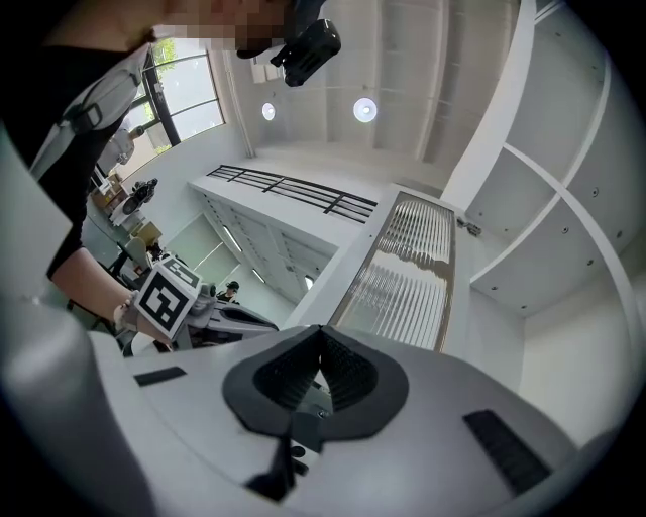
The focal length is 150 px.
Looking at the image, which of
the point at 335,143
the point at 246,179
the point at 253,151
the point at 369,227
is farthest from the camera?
the point at 253,151

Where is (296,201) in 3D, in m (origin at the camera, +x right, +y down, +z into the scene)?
(-0.488, -0.955, 2.628)

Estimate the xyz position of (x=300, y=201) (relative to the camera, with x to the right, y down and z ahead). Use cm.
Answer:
(-41.5, -95.2, 262.6)

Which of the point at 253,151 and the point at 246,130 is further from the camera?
the point at 253,151

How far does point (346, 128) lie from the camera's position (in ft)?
10.50

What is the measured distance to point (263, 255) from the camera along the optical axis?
13.999 feet

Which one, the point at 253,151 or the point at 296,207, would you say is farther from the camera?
the point at 253,151

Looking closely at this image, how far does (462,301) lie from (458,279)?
0.06 meters

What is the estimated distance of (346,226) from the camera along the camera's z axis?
1.94 meters

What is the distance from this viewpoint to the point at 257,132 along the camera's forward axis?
4.03 m

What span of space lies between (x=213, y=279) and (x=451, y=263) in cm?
747.7

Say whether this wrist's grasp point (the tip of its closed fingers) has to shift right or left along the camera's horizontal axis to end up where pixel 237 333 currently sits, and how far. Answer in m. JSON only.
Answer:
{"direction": "left", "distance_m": 0.105}

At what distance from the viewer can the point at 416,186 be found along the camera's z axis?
9.098ft

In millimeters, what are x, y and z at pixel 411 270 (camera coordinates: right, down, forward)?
(197, 35, 313)

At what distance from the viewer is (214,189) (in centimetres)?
296.7

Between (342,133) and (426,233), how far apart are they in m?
4.29

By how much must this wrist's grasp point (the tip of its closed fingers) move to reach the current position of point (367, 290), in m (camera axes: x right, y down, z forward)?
(0.096, 0.019, 0.188)

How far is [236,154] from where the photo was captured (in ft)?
13.55

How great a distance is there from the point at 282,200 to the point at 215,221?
12.214 ft

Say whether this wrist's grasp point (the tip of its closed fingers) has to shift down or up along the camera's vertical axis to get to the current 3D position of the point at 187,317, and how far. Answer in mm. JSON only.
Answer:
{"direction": "down", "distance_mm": 23}

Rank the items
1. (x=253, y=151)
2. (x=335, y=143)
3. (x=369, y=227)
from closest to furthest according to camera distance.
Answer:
(x=369, y=227), (x=335, y=143), (x=253, y=151)

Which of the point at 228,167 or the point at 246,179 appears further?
the point at 228,167

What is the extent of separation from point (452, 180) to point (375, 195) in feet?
5.12

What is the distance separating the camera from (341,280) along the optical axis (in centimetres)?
31.2

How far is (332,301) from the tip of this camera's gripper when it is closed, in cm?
18.5

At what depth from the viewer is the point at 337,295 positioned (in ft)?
0.96

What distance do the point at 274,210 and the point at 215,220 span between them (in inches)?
145.62
